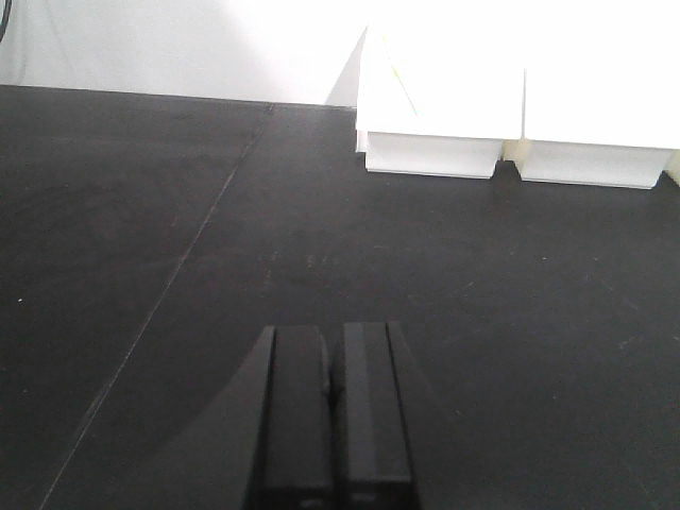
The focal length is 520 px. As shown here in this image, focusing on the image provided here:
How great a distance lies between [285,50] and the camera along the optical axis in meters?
0.698

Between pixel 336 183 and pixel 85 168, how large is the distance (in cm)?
25.3

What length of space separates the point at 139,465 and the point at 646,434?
0.265m

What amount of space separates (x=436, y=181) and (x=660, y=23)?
0.365 metres

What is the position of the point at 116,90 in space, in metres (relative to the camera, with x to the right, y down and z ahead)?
(-0.301, -0.197, 0.746)

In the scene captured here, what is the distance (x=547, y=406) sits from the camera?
0.296m

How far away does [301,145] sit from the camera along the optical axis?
1.959ft

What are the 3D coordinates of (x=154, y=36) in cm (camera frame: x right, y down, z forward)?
(-23.3, -25.8, 70.4)

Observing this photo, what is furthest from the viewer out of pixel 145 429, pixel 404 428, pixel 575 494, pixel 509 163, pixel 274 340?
pixel 509 163

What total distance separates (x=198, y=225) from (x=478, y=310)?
237 mm

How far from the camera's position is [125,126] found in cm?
62.5

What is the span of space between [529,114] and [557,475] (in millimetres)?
337

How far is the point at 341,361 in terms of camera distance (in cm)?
9.9

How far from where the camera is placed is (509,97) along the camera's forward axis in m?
0.505

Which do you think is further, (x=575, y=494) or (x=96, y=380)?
(x=96, y=380)

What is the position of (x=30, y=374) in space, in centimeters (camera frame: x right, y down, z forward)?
(-17.0, 8.2, 30.1)

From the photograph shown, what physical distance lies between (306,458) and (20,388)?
0.278 m

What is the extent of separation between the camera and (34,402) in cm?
28.5

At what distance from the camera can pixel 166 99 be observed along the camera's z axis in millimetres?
711

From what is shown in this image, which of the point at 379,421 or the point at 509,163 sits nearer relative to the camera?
the point at 379,421

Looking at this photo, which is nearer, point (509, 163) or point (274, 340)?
point (274, 340)

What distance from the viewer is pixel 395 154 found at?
0.527 metres

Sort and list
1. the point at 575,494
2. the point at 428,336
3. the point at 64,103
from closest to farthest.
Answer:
the point at 575,494, the point at 428,336, the point at 64,103
